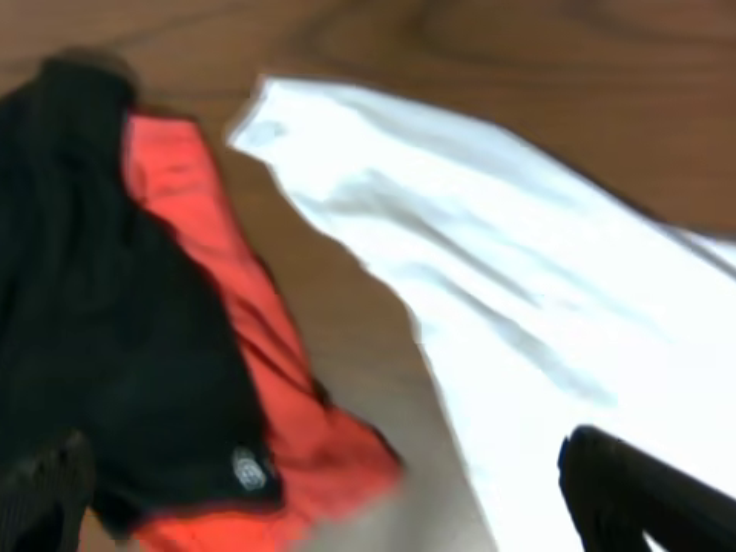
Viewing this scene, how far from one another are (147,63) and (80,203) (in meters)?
0.12

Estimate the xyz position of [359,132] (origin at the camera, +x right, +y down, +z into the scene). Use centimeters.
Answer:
(-0.7, -10.5, 36.4)

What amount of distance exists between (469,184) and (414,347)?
12.0 centimetres

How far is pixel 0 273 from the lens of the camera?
376 mm

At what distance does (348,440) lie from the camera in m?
0.35

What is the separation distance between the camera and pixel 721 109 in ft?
1.12

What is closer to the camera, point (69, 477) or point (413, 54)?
point (69, 477)

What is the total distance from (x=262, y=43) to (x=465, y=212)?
0.657ft

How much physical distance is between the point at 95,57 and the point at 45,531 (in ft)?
1.38

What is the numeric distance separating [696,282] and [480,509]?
20.7 cm

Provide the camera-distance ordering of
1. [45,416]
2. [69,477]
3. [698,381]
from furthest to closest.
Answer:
[45,416] > [698,381] > [69,477]

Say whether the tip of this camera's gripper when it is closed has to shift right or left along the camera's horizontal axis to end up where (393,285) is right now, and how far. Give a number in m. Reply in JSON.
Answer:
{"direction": "right", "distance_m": 0.026}

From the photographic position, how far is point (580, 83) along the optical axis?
0.35 metres

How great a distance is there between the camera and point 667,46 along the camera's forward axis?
1.131ft

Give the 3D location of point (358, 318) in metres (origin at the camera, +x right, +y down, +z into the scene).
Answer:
(-0.008, 0.030, 0.362)

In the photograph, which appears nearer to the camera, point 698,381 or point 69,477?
point 69,477

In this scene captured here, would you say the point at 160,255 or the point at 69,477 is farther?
the point at 160,255

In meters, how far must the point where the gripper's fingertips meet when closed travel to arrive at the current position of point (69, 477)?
0.04

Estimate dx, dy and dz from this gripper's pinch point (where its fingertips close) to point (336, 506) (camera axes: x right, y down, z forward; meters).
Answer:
(-0.014, 0.131, 0.259)

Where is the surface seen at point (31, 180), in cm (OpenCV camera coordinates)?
(-26.9, -7.7, 37.5)

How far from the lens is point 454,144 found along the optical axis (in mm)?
357

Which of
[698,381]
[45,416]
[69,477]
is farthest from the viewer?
[45,416]

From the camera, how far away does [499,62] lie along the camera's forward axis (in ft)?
1.17

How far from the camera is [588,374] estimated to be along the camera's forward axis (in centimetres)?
34.5

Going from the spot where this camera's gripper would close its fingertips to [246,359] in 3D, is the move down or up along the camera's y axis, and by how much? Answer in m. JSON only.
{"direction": "down", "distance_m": 0.027}

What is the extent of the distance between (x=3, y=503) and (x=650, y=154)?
0.38 meters

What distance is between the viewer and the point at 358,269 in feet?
1.19
